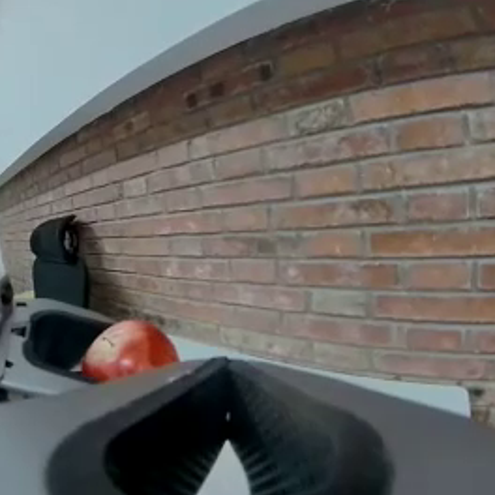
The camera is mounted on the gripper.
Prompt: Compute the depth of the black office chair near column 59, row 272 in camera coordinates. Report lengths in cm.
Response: roughly 85.8 cm

